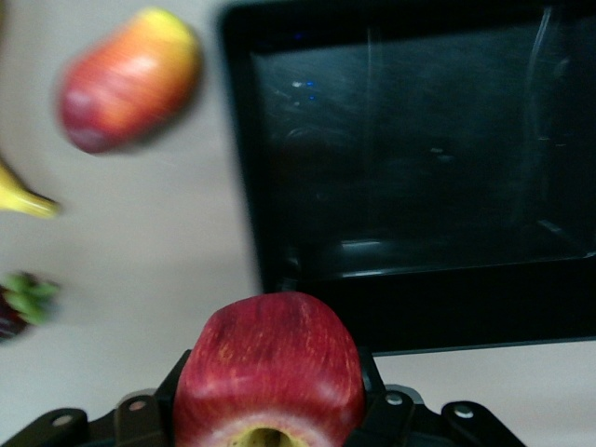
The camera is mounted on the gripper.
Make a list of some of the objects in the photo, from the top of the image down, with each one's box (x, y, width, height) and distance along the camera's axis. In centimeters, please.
black plastic tray: [221, 0, 375, 354], 31.4 cm
yellow banana: [0, 159, 59, 59], 31.1 cm

